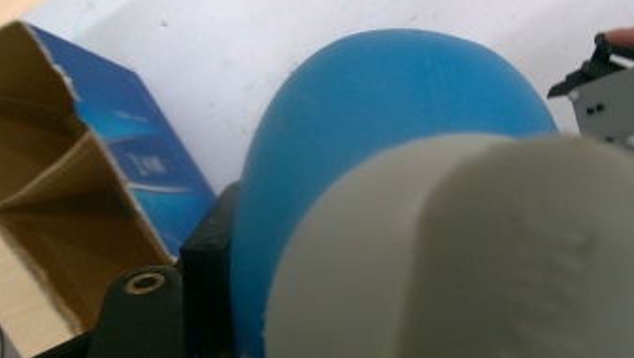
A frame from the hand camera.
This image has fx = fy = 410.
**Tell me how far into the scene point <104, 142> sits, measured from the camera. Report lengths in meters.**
I'd say 0.306 meters.

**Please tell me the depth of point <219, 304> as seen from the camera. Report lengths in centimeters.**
Close to 8.7 centimeters.

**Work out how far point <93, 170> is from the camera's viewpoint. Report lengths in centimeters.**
Close to 36.6 centimeters.

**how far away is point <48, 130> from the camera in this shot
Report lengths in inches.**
About 17.0 inches from the camera.

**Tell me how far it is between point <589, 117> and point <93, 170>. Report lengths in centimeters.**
Around 38.9 centimeters, point to point.

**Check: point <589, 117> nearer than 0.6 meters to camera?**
yes

